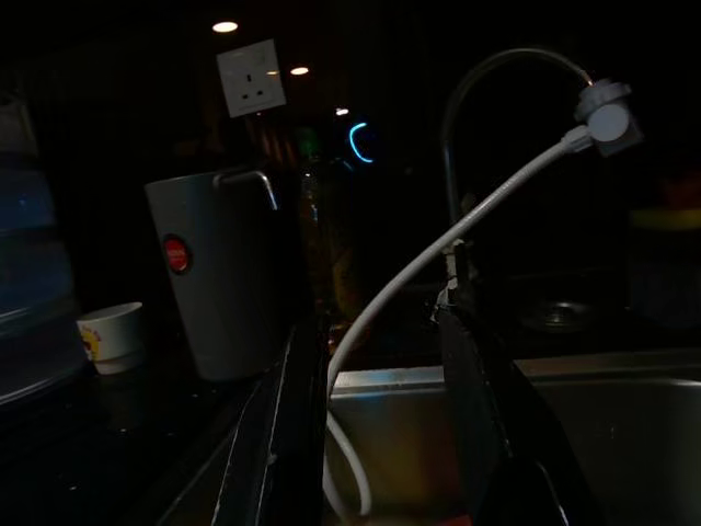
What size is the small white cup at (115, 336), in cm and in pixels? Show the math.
True size ≈ 10.0 cm
Edge pixels: (108, 308), (124, 372)
Size in the image = sqrt((124 - 108)^2 + (372 - 308)^2) = 66 px
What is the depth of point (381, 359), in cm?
53.2
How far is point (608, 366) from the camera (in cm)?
45.0
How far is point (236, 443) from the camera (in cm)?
7.1
